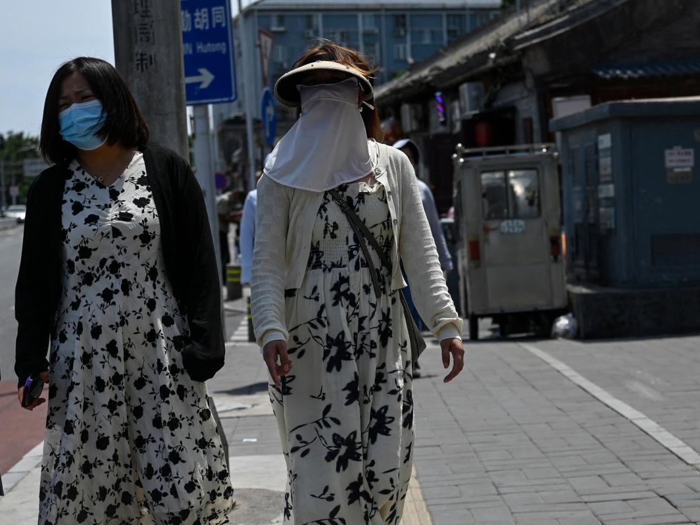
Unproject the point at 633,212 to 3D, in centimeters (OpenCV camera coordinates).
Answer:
(291, -52, 1145)

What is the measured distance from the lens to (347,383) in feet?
11.8

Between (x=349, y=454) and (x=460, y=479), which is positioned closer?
(x=349, y=454)

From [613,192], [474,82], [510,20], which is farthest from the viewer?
[510,20]

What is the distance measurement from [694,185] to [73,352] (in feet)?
30.0

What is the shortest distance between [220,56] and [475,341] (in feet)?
15.0

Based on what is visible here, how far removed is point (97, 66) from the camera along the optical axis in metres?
3.72

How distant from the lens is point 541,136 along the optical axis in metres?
18.5

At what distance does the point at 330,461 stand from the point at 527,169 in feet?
29.2

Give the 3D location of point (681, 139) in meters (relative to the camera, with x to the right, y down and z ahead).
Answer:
(3.41, -1.27, 11.45)

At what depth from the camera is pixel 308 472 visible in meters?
3.60

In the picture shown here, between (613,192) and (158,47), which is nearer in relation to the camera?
(158,47)

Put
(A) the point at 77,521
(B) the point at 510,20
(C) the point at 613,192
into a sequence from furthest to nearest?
(B) the point at 510,20 → (C) the point at 613,192 → (A) the point at 77,521

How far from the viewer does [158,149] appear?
3826mm

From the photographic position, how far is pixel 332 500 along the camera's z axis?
3.57 metres

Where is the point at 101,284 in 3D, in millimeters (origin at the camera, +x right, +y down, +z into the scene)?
(-798, 71, 3593)

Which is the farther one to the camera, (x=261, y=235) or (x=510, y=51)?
(x=510, y=51)

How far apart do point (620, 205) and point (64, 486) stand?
29.1 feet

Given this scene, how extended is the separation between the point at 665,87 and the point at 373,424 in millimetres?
15716

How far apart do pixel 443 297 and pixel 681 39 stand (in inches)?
637

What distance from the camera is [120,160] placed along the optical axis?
378cm

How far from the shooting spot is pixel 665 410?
7.30 meters

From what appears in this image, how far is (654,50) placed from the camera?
18549mm
